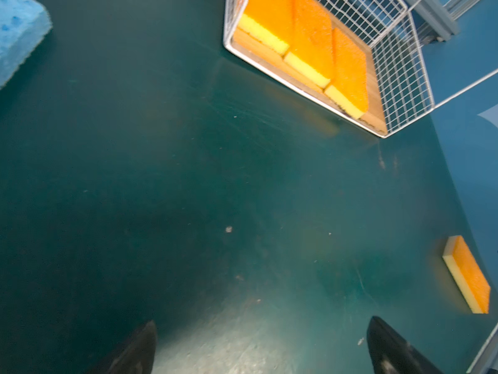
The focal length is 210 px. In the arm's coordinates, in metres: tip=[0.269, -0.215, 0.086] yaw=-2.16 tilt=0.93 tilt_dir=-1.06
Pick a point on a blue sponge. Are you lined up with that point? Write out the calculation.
Blue sponge: pixel (20, 17)
Where the gripper would land, going straight down: (210, 298)
Error right in the picture ≈ -0.133 m
Error up in the picture ≈ 0.153 m
Picture right, in the arm's axes = (cos(yaw), sin(yaw)) = (cos(-2.16), sin(-2.16)) = (-0.556, -0.831)
Picture up, in the arm's axes = (-sin(yaw), cos(yaw)) = (0.831, -0.556)
Move = error right × picture right + error up × picture up = -0.133 × (-0.556, -0.831) + 0.153 × (0.831, -0.556) = (0.201, 0.025) m
Target = tip + move = (0.269, -0.215) + (0.201, 0.025) = (0.470, -0.190) m
Length of the move = √(0.201² + 0.025²) = 0.203 m
Lined up (within 0.02 m)? 0.203 ≥ 0.02, so no
